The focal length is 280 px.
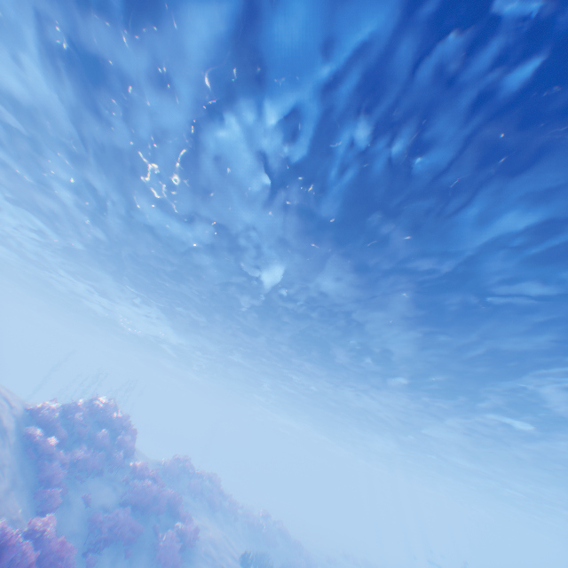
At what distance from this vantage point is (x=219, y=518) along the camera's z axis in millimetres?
19531

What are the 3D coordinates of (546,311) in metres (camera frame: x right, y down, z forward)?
(9.65, 1.00, 10.45)

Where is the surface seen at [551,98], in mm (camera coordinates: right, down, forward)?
(5583, -3861, 5926)

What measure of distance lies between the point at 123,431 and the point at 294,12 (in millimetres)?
18952

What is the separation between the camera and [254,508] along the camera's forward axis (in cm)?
3384

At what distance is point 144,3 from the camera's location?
7168 millimetres

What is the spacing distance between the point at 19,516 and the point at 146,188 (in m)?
12.2

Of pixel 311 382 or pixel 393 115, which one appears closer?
pixel 393 115

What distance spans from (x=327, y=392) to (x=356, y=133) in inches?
1019

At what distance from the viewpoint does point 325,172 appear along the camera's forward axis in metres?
9.15

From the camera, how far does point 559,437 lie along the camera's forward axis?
60.1 ft

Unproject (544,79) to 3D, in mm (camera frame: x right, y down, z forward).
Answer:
(5263, -4133, 5738)

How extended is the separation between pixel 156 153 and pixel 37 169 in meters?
9.03

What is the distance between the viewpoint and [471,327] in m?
12.7

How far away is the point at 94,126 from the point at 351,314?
46.7 ft

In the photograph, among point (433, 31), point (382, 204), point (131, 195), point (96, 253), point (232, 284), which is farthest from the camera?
point (96, 253)

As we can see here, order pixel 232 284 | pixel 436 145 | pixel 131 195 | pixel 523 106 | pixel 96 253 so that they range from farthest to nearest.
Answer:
pixel 96 253
pixel 232 284
pixel 131 195
pixel 436 145
pixel 523 106

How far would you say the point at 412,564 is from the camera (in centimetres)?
5291

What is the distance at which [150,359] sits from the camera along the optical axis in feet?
172

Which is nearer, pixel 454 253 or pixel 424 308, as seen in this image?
pixel 454 253

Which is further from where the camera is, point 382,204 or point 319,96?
point 382,204

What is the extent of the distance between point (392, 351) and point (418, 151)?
41.0 ft

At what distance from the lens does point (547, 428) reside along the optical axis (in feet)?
58.5
